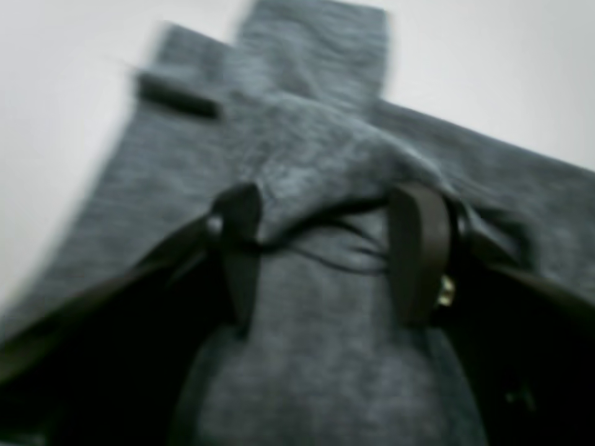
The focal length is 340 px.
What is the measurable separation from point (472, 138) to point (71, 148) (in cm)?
15.4

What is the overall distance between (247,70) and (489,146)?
0.320 feet

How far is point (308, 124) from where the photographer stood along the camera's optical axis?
11.9 cm

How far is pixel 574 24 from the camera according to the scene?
14.2 centimetres

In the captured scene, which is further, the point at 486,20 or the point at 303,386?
the point at 486,20

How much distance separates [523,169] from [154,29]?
0.158 m

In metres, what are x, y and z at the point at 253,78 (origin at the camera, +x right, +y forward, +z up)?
(-0.016, 0.127, 0.053)

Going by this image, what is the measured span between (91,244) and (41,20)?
9.9 centimetres

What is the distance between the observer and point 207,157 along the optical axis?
124 millimetres

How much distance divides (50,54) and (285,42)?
0.094 m

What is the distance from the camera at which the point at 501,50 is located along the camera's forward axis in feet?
0.460

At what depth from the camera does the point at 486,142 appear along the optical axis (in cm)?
12.6

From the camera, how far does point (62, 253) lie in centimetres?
12.3

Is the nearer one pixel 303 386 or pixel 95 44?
pixel 303 386

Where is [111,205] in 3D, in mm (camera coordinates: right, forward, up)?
(-64, 124, 6)

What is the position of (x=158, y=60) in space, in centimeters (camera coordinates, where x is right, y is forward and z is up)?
(-5.4, 13.8, 6.4)

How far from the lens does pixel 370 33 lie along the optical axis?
0.453 feet

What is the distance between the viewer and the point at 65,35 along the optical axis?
0.474 ft

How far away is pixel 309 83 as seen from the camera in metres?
0.128

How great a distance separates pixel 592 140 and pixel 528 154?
3.4cm
